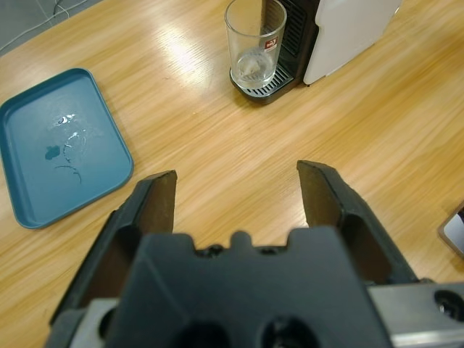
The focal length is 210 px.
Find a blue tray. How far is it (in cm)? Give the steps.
Position in the image: (67, 157)
Opposite edges: (4, 173), (112, 120)
Apparent size = √((112 - 4)² + (173 - 120)²) = 120 px
Physical size ≈ 17.0 cm
Depth = focal length × physical size / apparent size = 210 × 17.0 / 120 = 29.8 cm
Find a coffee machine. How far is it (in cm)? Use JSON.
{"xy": [328, 32], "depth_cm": 25.8}
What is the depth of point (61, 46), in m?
0.38
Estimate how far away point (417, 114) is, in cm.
32.9
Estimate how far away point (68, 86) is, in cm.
35.4
